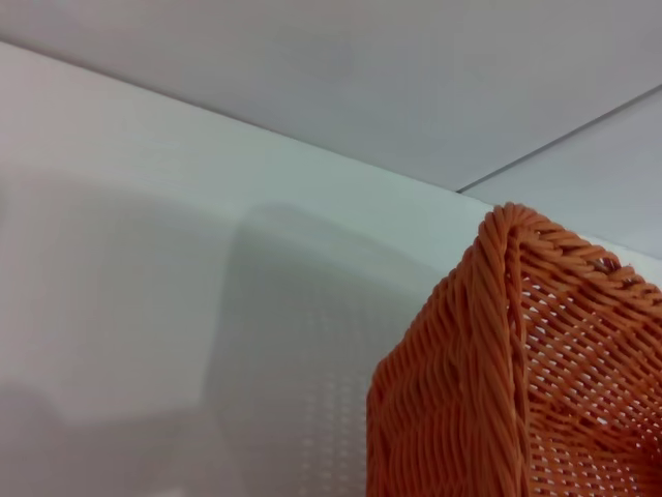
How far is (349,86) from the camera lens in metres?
0.315

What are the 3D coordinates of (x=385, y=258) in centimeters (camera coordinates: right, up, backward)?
(3.7, -0.4, -37.5)

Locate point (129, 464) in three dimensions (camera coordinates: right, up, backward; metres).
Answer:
(-0.074, -0.081, -0.241)

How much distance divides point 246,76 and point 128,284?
4.51 inches

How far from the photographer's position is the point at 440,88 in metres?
0.320

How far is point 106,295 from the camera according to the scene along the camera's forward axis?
25.9cm

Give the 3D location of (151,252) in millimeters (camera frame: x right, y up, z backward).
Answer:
(-76, 0, -280)

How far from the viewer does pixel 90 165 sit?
0.277 m

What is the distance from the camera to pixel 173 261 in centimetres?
28.5

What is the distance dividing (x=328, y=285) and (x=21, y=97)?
0.169m

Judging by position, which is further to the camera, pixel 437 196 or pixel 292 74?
pixel 437 196

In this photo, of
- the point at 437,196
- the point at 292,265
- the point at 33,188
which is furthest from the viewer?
the point at 437,196

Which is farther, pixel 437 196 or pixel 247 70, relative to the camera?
pixel 437 196

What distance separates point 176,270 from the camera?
0.932 feet

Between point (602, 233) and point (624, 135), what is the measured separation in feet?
0.586

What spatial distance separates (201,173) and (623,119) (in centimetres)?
23.6

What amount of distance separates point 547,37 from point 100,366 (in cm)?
23.9

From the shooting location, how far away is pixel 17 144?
260 mm

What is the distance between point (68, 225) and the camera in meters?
0.261

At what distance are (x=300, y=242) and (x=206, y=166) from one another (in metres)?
0.064

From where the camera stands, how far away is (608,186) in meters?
0.445

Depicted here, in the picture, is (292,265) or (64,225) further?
(292,265)

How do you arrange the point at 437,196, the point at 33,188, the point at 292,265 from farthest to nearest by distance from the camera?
the point at 437,196 → the point at 292,265 → the point at 33,188
